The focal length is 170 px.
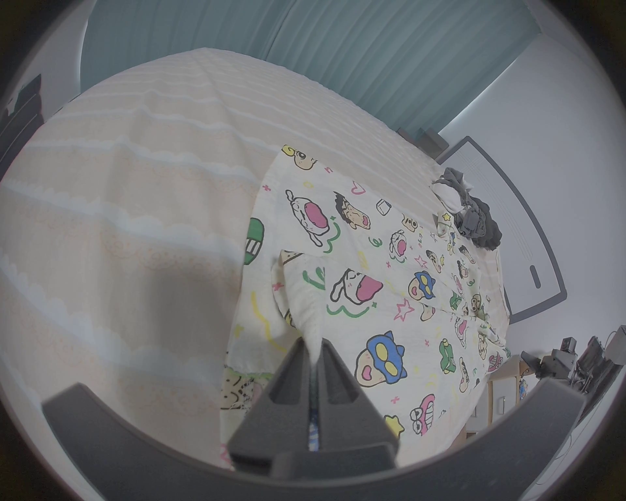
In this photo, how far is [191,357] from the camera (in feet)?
0.227

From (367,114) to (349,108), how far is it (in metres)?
0.297

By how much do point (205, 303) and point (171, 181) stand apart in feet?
0.334

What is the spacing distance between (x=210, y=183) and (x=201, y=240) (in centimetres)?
5.4

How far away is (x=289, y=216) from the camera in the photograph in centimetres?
14.1

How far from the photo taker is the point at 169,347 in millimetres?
65

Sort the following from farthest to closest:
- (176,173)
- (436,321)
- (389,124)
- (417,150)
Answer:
(389,124), (417,150), (436,321), (176,173)

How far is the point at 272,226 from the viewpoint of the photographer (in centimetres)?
12.7

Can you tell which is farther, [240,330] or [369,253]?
[369,253]

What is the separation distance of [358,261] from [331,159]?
0.175 metres

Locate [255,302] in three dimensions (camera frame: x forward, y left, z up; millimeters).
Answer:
(97, 35, -31)

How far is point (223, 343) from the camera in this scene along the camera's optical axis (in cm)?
8.1

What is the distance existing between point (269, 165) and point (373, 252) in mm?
148

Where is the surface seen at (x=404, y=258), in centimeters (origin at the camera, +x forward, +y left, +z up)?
(21.1, -12.3, -1.1)

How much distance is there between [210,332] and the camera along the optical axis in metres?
0.080

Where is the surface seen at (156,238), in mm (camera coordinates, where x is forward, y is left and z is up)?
(85, 101, 8)

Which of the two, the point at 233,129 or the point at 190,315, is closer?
the point at 190,315

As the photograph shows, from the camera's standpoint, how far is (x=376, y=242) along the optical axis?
0.193 meters

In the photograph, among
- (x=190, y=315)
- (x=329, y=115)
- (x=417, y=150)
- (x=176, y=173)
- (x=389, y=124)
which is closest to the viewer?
(x=190, y=315)

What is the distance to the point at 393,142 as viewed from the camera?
2.161 feet

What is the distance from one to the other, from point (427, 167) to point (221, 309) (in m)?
1.157

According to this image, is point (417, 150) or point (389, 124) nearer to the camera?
point (417, 150)

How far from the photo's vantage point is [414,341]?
0.128 meters
